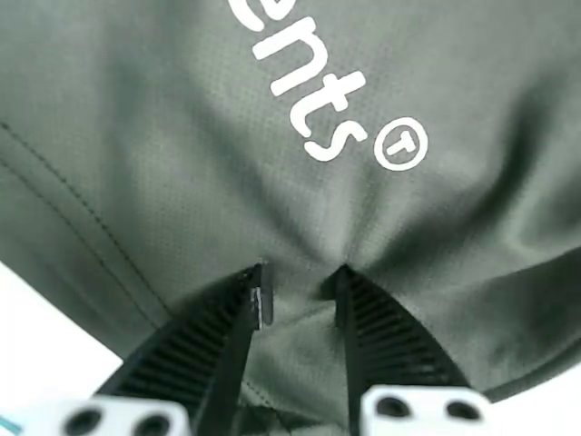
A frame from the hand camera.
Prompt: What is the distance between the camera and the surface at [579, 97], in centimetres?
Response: Its depth is about 10.2 centimetres.

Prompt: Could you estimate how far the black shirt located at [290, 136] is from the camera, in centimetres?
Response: 10.3 centimetres from the camera.

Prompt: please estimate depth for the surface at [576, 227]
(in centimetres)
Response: About 11.6 centimetres from the camera.

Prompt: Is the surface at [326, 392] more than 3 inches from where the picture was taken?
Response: yes

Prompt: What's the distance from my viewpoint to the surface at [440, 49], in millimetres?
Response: The camera is 98 millimetres from the surface at [440, 49].

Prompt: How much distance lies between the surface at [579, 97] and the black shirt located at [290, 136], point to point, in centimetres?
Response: 7.2 centimetres

